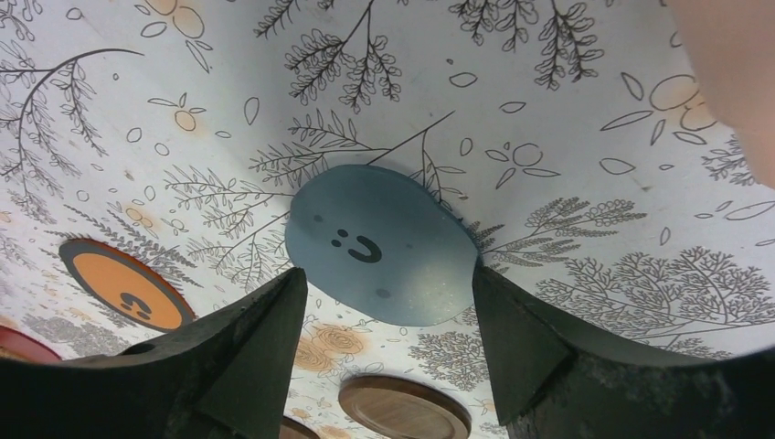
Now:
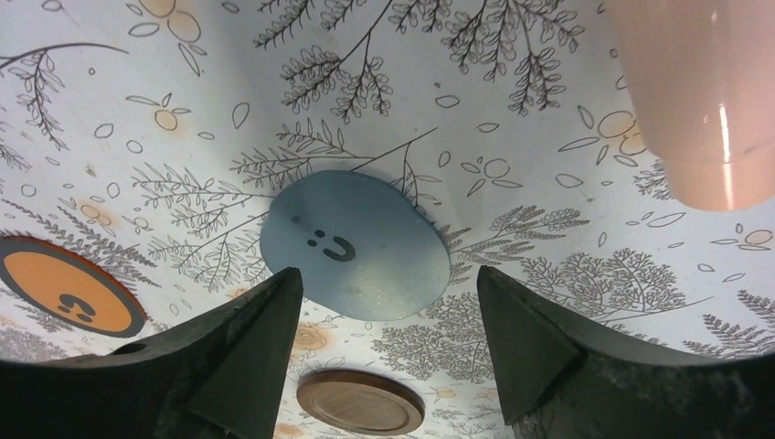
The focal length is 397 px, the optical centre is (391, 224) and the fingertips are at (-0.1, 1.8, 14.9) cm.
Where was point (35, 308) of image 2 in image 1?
[104, 305]
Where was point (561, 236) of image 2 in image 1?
[612, 233]
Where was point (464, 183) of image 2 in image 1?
[491, 173]
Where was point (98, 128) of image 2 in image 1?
[129, 133]
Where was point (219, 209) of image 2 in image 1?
[245, 210]
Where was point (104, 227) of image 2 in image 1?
[147, 229]
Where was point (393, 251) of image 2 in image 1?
[420, 252]
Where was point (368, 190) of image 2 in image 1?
[387, 185]
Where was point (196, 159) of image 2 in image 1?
[217, 159]
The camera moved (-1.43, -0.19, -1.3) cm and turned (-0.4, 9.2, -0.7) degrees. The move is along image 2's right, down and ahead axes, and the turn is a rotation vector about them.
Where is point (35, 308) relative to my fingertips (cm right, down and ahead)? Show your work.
Match in image 1: (104, 305)
Lens distortion: small
Without the rotation = (104, 305) rotated by (0.4, -9.2, 0.7) degrees = (-7, 309)
Parallax in x = -7 - 35 = -42 px
Pixels from centre = -7 - 391 = -398 px
Depth = (focal length × move right - pixels from centre × move ahead) / parallax = (397 × (-1.43) - (-398) × (-1.3)) / (-42) = (-567.71 - 517.4) / (-42) = -1085.11 / (-42) = 25.8 cm
Right of the camera ≈ -23.5 cm
Down from the camera ≈ 5.6 cm
From the fingertips = (right, down, depth) - fingertips = (-23.5, 5.6, 25.8) - (-0.1, 1.8, 14.9) = (-23.4, 3.8, 10.9) cm
Would closing now pinch that exact spot? no
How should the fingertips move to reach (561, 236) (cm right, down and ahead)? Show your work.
Match in image 1: (612, 233)
Lens distortion: small
Without the rotation = (612, 233) rotated by (0.4, -9.2, 0.7) degrees = (535, 232)
Parallax in x = 535 - 561 = -26 px
Pixels from centre = 535 - 391 = 144 px
Depth = (focal length × move right - pixels from centre × move ahead) / parallax = (397 × (-1.43) - 144 × (-1.3)) / (-26) = (-567.71 - (-187.2)) / (-26) = -380.51 / (-26) = 14.6 cm
Right of the camera = (x - centre x) × depth / focal length = (561 - 391) × 14.6 / 397 = 6.3 cm
Down from the camera = (y - centre y) × depth / focal length = (236 - 224) × 14.6 / 397 = 0.4 cm
From the fingertips = (right, down, depth) - fingertips = (6.3, 0.4, 14.6) - (-0.1, 1.8, 14.9) = (6.4, -1.4, -0.3) cm
Would closing now pinch that exact spot? no
